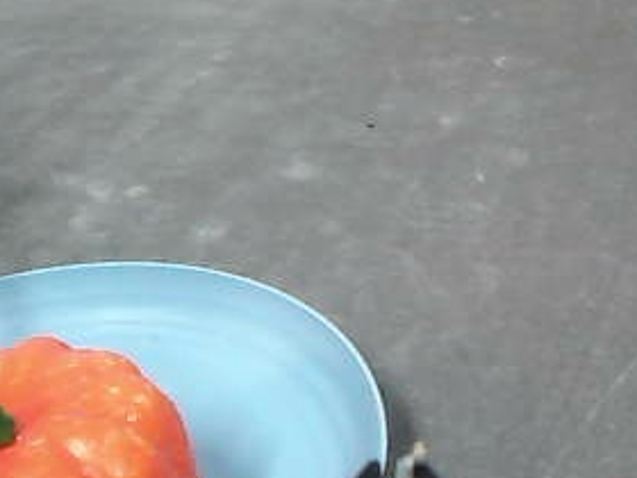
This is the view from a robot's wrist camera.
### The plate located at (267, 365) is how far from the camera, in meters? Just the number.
0.344

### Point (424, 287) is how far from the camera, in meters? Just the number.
0.389

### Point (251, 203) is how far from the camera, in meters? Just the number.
0.457

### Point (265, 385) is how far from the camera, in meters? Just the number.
0.338

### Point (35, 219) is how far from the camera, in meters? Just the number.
0.460

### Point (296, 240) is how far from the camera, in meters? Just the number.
0.427

